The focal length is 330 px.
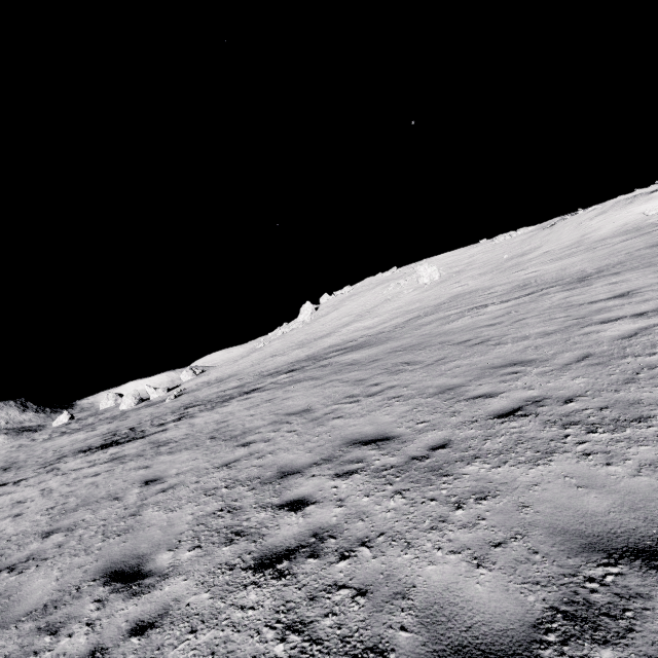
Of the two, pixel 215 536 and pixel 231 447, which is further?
pixel 231 447

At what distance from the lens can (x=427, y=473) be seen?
4.40 metres

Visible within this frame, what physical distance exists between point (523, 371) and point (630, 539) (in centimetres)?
491

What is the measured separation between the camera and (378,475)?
187 inches

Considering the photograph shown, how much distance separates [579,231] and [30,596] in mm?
41548

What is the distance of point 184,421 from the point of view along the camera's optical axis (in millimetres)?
15453

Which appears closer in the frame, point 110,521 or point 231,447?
point 110,521

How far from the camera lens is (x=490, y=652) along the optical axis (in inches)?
83.0

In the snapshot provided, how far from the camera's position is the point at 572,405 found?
4949mm

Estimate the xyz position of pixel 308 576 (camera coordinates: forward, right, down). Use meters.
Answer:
(3.26, -0.20, 2.45)

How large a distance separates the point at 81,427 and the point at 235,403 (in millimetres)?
36727

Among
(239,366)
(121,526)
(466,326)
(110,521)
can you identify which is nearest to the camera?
(121,526)

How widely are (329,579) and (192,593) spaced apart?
161 centimetres

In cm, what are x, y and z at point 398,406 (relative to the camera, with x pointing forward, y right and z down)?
(748, 158, 176)

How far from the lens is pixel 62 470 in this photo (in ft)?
44.0

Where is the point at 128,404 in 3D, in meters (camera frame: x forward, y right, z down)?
(45.44, -27.76, 10.44)

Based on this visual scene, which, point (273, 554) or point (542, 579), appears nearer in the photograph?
point (542, 579)

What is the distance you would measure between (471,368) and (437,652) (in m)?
7.09

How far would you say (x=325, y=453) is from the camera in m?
6.17

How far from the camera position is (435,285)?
38281 millimetres

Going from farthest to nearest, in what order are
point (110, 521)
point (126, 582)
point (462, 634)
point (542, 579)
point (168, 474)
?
point (168, 474)
point (110, 521)
point (126, 582)
point (542, 579)
point (462, 634)

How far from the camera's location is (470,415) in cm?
576

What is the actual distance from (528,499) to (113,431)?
26.0 metres
